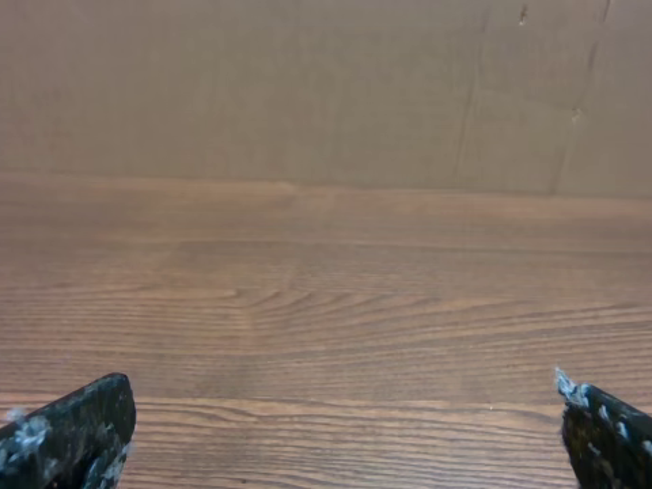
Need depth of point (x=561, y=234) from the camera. 51.2 cm from the camera.
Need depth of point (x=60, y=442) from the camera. 7.4 cm from the camera.
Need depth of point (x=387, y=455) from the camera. 26.9 cm from the camera.
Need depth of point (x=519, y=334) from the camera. 36.1 cm from the camera.
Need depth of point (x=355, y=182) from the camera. 63.4 cm from the camera.
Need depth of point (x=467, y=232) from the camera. 51.2 cm from the camera.
